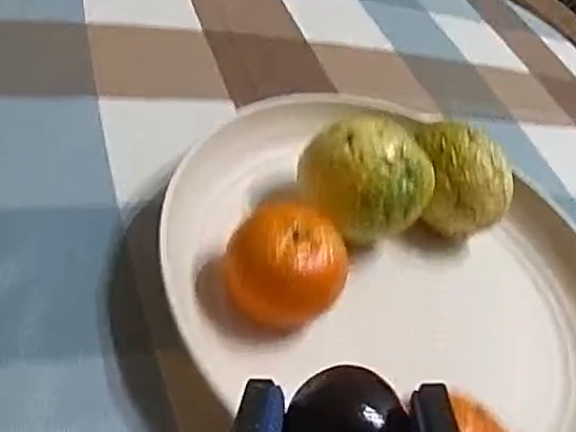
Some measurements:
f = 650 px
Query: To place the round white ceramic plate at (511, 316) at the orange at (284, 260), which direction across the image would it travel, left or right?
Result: Left.
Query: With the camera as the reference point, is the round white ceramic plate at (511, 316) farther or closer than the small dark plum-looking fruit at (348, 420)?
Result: Farther.
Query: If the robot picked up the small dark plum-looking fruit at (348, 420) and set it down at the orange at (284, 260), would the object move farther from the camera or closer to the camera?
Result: Farther.
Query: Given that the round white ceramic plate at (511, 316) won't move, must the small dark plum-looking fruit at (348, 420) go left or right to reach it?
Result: Right.
